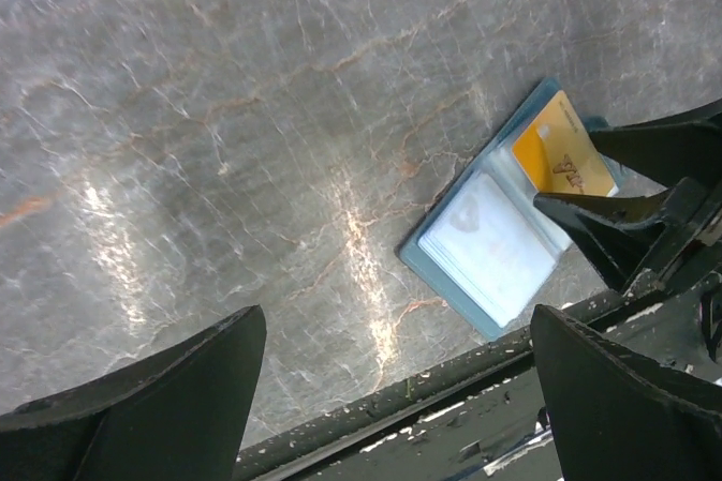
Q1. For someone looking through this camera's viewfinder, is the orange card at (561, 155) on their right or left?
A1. right

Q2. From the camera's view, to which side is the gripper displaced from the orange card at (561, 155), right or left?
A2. left

